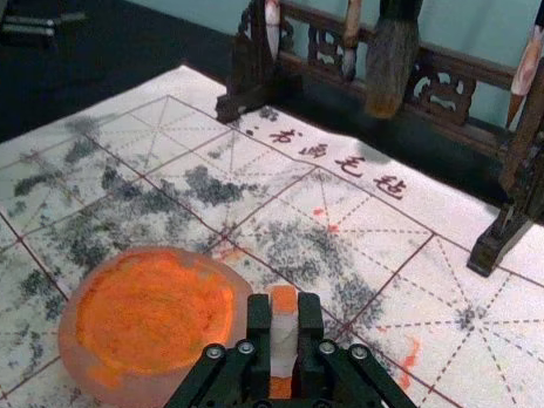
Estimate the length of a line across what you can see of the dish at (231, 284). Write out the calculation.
Physical span ≈ 9.1 cm
Edges: (76, 381), (219, 261)
Span in pixels = √((219 - 76)² + (381 - 261)²) = 187 px
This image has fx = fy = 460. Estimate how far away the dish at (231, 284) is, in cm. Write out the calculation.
Distance = focal length · physical span / span in pixels = 460 · 9.1 / 187 = 22.4 cm
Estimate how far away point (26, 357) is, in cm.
24.4
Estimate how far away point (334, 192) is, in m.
0.336
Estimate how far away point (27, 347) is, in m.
0.249
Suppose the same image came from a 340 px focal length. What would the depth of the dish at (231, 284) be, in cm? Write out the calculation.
Distance = focal length · physical span / span in pixels = 340 · 9.1 / 187 = 16.5 cm
